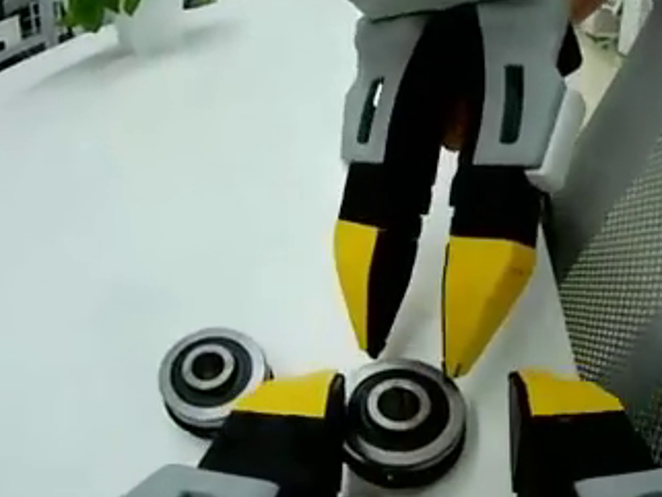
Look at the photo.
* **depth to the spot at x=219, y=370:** 15.1 cm
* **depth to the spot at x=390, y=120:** 15.3 cm
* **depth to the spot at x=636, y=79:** 18.1 cm
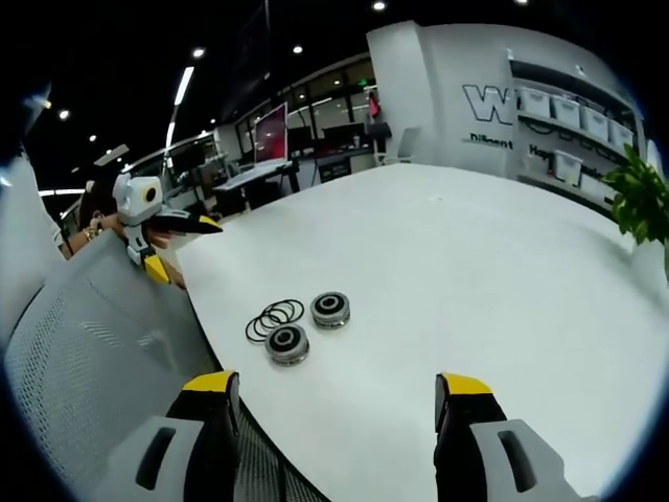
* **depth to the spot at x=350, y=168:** 210.0 cm
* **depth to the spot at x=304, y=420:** 14.3 cm
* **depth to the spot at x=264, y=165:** 82.5 cm
